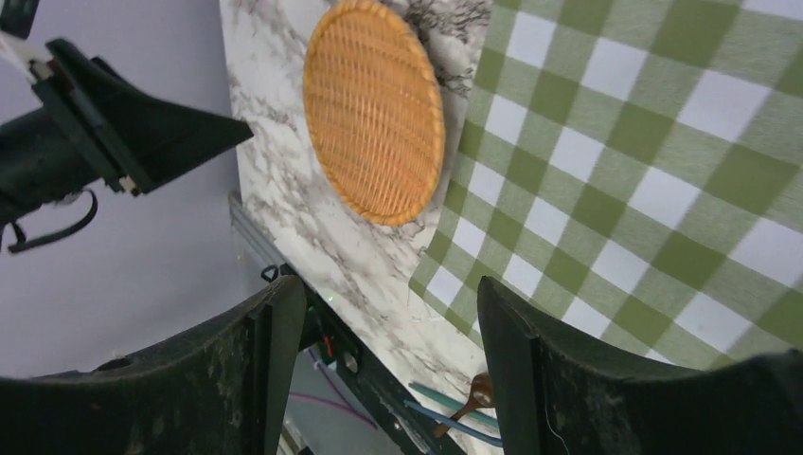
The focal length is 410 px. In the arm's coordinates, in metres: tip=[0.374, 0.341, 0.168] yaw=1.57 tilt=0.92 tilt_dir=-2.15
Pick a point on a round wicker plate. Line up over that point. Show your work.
Round wicker plate: at (372, 94)
Spot straight below the gripper: (580, 191)
Gap right in the image ~ -0.180 m
Gap up in the image ~ 0.042 m
Image right, in the arm's axes = (cos(yaw), sin(yaw)) = (cos(1.57), sin(1.57)) = (0.001, 1.000)
Image up, in the arm's axes = (-sin(yaw), cos(yaw)) = (-1.000, 0.001)
Move = gap right * image right + gap up * image up = -0.180 * (0.001, 1.000) + 0.042 * (-1.000, 0.001) = (-0.042, -0.180) m
New position = tip + move = (0.374, 0.341) + (-0.042, -0.180) = (0.332, 0.161) m
Length of the move = sqrt((-0.042)**2 + (-0.180)**2) = 0.185 m
Already lined up (within 0.02 m)? 0.185 >= 0.02, so no
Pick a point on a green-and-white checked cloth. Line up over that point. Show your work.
Green-and-white checked cloth: at (626, 191)
Spot straight below the gripper: (580, 191)
Gap right in the image ~ 0.024 m
Gap up in the image ~ 0.006 m
Image right, in the arm's axes = (cos(yaw), sin(yaw)) = (cos(1.57), sin(1.57)) = (0.001, 1.000)
Image up, in the arm's axes = (-sin(yaw), cos(yaw)) = (-1.000, 0.001)
Move = gap right * image right + gap up * image up = 0.024 * (0.001, 1.000) + 0.006 * (-1.000, 0.001) = (-0.006, 0.024) m
New position = tip + move = (0.374, 0.341) + (-0.006, 0.024) = (0.368, 0.365) m
Length of the move = sqrt((-0.006)**2 + 0.024**2) = 0.025 m
Already lined up (within 0.02 m)? 0.025 >= 0.02, so no
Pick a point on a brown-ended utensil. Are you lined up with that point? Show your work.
Brown-ended utensil: at (480, 393)
Spot straight below the gripper: (580, 191)
Gap right in the image ~ -0.055 m
Gap up in the image ~ -0.195 m
Image right, in the arm's axes = (cos(yaw), sin(yaw)) = (cos(1.57), sin(1.57)) = (0.001, 1.000)
Image up, in the arm's axes = (-sin(yaw), cos(yaw)) = (-1.000, 0.001)
Move = gap right * image right + gap up * image up = -0.055 * (0.001, 1.000) + (-0.195) * (-1.000, 0.001) = (0.195, -0.055) m
New position = tip + move = (0.374, 0.341) + (0.195, -0.055) = (0.569, 0.286) m
Length of the move = sqrt(0.195**2 + (-0.055)**2) = 0.203 m
Lined up (within 0.02 m)? 0.203 >= 0.02, so no
